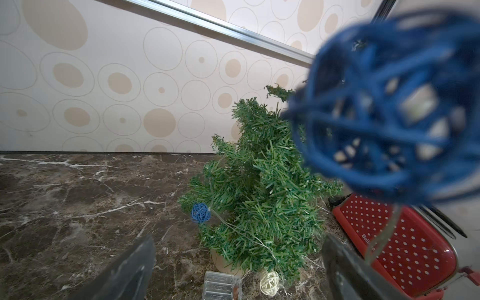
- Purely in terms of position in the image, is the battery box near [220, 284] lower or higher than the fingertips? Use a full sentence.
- In the image, the battery box near [220, 284] appears lower than the fingertips.
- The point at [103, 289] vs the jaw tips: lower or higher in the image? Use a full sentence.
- The point at [103, 289] is lower in the image.
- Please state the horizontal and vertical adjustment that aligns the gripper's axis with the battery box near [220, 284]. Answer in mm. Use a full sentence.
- The sideways and vertical offset from the gripper's axis to the battery box near [220, 284] is 36 millimeters to the left and 301 millimeters down.
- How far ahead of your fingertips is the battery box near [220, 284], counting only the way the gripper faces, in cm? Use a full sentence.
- In the pointing direction, the distance still to close between the jaws and the battery box near [220, 284] is 12.9 centimeters.
